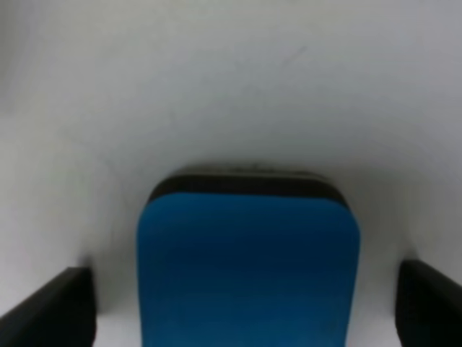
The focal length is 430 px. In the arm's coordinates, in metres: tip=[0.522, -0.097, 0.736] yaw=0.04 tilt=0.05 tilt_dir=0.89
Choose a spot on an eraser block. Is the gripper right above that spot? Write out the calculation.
Eraser block: pixel (249, 268)
Where the gripper would land: (247, 288)
Error right in the picture ≈ -0.001 m
Error up in the picture ≈ 0.016 m
Picture right, in the arm's axes = (cos(yaw), sin(yaw)) = (cos(0.04), sin(0.04)) = (0.999, 0.040)
Picture up, in the arm's axes = (-sin(yaw), cos(yaw)) = (-0.040, 0.999)
Move = error right × picture right + error up × picture up = -0.001 × (0.999, 0.040) + 0.016 × (-0.040, 0.999) = (-0.002, 0.016) m
Goal = tip + move = (0.522, -0.097) + (-0.002, 0.016) = (0.520, -0.081) m
Distance to move = √((-0.002)² + 0.016²) = 0.016 m
Lined up (within 0.02 m)? 0.016 < 0.02, so yes
